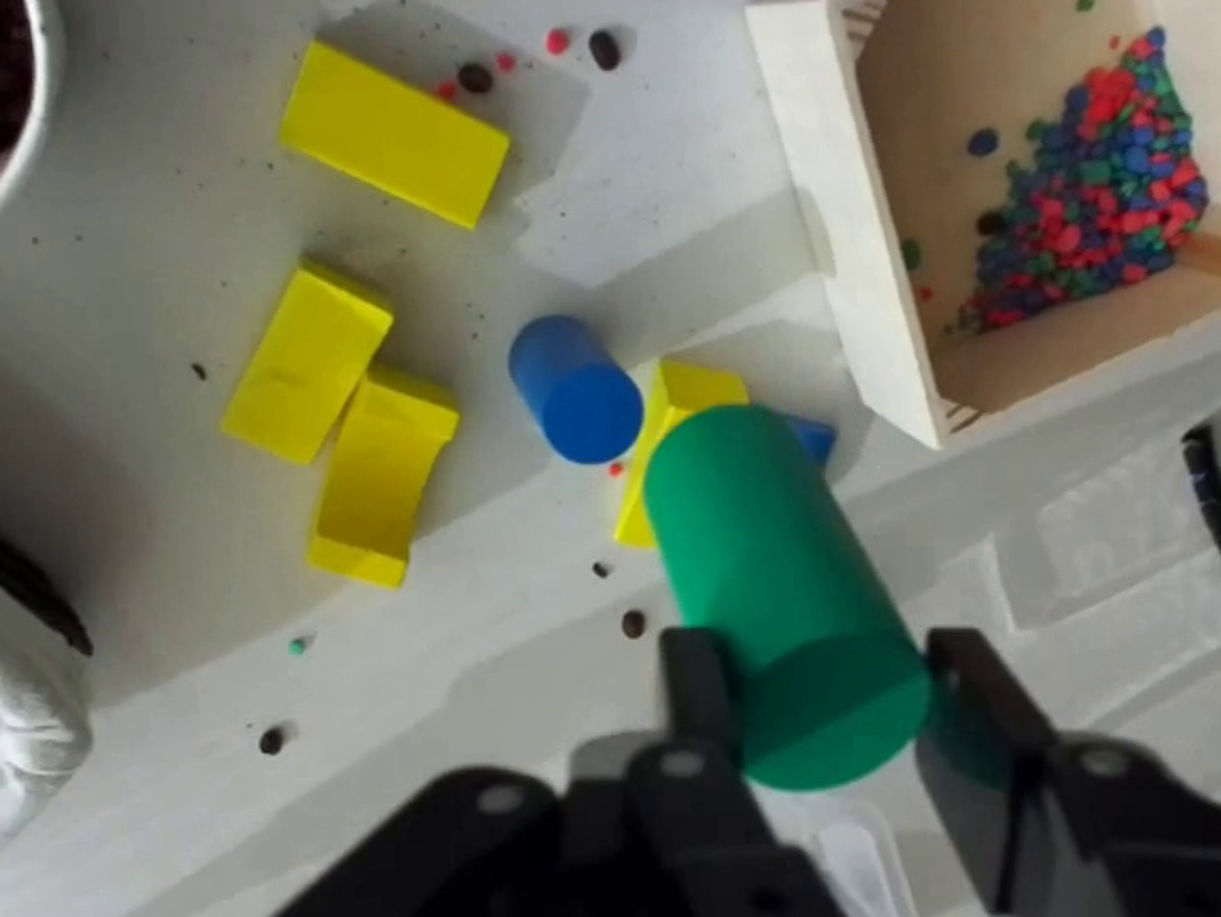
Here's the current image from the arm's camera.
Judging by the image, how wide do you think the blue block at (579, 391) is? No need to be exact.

Roughly 3 cm.

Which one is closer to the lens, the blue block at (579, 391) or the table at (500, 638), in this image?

The blue block is nearer the lens.

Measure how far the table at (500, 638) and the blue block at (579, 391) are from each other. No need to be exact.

Estimated: 12 cm.

